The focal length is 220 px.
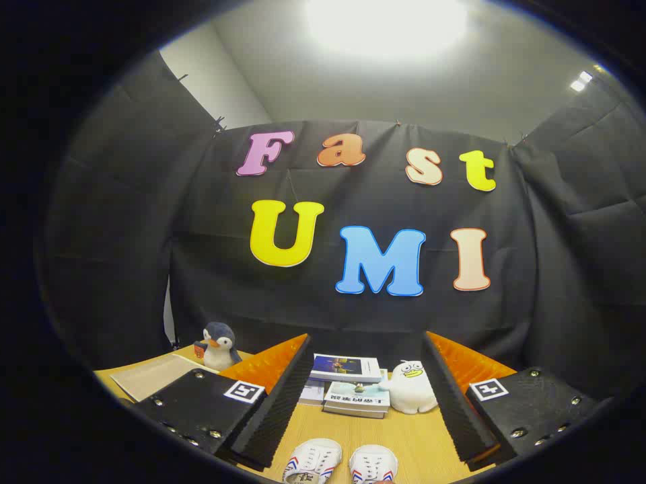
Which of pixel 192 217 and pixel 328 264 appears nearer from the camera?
pixel 328 264

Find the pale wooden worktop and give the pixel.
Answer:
(415,437)

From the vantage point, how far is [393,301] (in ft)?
2.753

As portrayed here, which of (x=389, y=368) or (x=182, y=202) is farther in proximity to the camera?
(x=182, y=202)

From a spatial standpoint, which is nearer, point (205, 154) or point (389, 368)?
point (389, 368)

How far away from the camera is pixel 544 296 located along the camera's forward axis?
562mm

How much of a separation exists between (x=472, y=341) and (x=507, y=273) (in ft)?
1.289

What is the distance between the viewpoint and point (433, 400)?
1.180 feet

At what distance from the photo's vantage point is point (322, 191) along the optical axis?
3.246 ft

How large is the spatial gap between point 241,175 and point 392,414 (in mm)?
1301

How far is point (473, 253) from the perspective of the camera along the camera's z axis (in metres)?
0.793

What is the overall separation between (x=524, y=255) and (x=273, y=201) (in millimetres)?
1233

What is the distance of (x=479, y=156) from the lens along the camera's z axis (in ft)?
2.964

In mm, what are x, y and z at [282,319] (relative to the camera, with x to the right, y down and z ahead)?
(-190, 380, 898)

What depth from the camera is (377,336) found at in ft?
2.685

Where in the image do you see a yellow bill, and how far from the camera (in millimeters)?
[412,374], 439 millimeters

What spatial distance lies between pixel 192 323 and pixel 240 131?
1278 millimetres

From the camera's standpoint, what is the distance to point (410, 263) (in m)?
0.855

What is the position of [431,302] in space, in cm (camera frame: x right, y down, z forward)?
(44.0, 28.7, 79.9)
